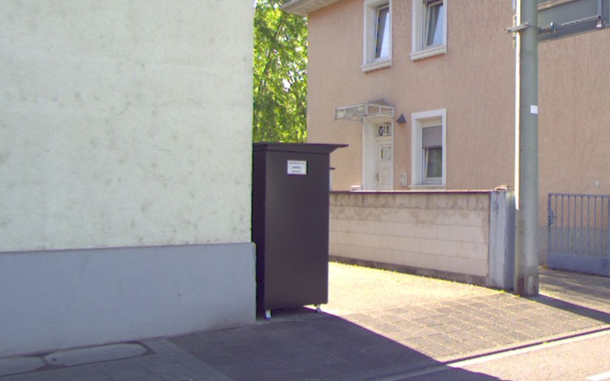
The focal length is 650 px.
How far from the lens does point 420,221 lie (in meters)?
11.2

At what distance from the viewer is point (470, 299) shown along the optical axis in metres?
8.57

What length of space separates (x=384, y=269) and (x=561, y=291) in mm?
3276

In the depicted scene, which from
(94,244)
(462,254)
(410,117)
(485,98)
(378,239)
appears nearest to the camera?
(94,244)

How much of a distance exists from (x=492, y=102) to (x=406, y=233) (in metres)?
4.52

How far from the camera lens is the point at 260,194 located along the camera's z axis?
7.75m

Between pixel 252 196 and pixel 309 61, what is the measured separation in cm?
1408

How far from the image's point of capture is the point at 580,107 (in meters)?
12.3

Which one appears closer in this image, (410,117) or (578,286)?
(578,286)

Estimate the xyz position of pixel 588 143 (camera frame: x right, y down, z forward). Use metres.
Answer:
(5.55, -0.90, 12.10)

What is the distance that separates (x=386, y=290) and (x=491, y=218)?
198 centimetres

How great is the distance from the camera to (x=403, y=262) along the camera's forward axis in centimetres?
1164

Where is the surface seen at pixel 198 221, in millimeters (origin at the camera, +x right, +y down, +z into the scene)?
(-1085, 319, 7123)

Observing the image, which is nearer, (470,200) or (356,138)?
(470,200)

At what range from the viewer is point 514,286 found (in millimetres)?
9540

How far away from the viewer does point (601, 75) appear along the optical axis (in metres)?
11.9

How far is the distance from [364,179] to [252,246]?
11.5m

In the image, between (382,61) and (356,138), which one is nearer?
(382,61)

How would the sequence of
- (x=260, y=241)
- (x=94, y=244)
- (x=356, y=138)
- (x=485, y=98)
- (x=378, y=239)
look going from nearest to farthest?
(x=94, y=244), (x=260, y=241), (x=378, y=239), (x=485, y=98), (x=356, y=138)

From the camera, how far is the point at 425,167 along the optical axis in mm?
16695

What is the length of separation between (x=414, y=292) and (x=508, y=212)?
190 centimetres

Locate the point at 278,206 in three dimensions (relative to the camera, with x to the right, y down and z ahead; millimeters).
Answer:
(-276, 178, 7616)

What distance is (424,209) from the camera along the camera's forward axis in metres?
11.1
